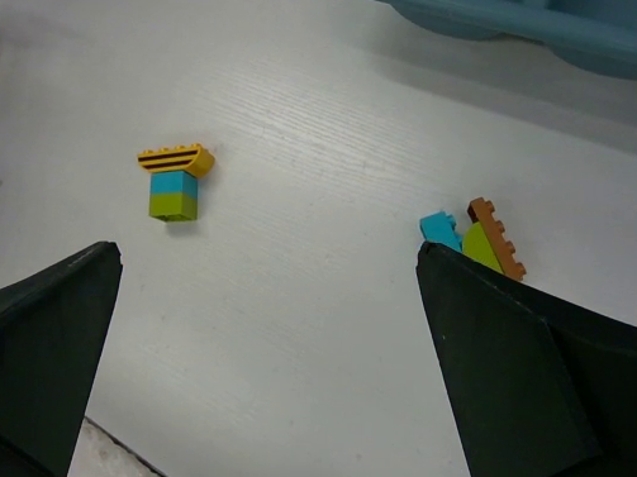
Q: Where does the green brick at pixel (166, 206) sit, left or right, with respect to the gripper?
A: Left.
Q: With 40cm more along my pointing direction, would I still be short of the green brick at pixel (166, 206)? Answer yes or no.
A: No.
